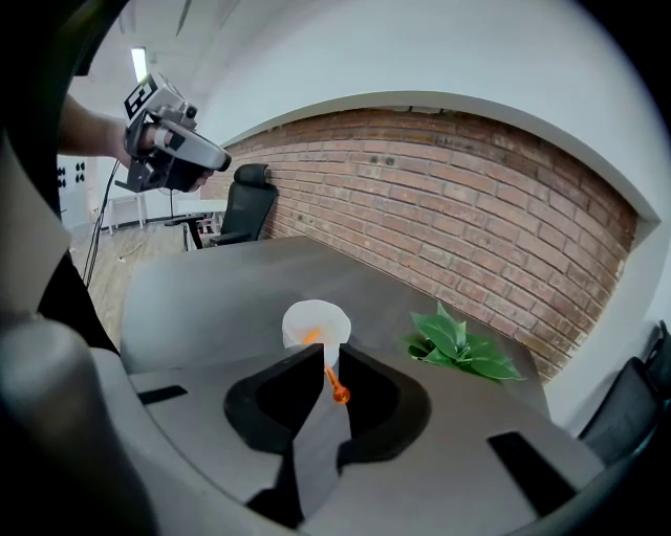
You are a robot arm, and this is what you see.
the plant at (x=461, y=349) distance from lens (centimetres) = 16.7
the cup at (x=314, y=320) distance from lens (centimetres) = 27.0
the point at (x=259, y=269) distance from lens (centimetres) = 47.4
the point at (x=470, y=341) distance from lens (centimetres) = 17.7
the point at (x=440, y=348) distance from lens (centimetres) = 15.0
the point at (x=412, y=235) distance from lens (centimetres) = 56.6
